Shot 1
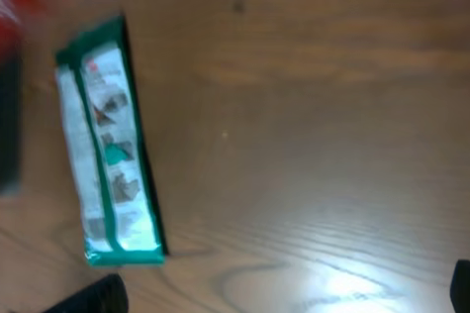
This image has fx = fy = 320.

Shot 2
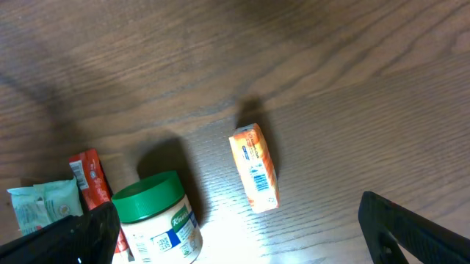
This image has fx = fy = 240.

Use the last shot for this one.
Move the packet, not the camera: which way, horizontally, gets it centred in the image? right
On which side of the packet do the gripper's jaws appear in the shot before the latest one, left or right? right
